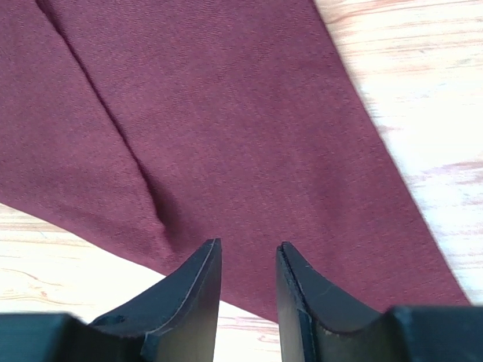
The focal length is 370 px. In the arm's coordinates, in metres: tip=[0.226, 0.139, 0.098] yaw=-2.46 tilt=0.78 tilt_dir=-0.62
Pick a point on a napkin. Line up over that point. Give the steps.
Napkin: pixel (230, 131)
Spot straight below the gripper: (284, 217)
Offset right in the picture ≈ -0.033 m
Offset up in the picture ≈ 0.053 m
Picture right, in the arm's axes = (cos(yaw), sin(yaw)) = (cos(-2.46), sin(-2.46)) = (-0.777, -0.630)
Picture up, in the arm's axes = (-sin(yaw), cos(yaw)) = (0.630, -0.777)
Move = offset right * picture right + offset up * picture up = -0.033 * (-0.777, -0.630) + 0.053 * (0.630, -0.777) = (0.059, -0.020) m
Target = tip + move = (0.226, 0.139) + (0.059, -0.020) = (0.285, 0.119) m
Distance to move = sqrt(0.059^2 + (-0.020)^2) = 0.062 m
Lined up to begin with (within 0.02 m)? 0.062 >= 0.02, so no
